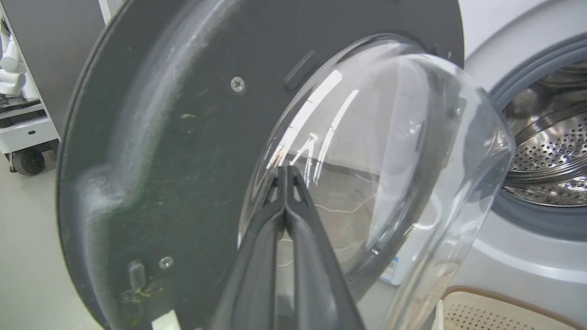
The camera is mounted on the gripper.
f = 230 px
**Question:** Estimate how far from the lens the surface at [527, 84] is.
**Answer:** It's roughly 12.5 inches from the lens.

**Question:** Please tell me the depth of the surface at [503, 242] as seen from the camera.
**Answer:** Roughly 16.6 inches from the viewpoint.

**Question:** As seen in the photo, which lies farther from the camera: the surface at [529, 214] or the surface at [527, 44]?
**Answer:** The surface at [529, 214], it's more distant.

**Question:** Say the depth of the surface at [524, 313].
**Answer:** The depth is 16.6 inches.

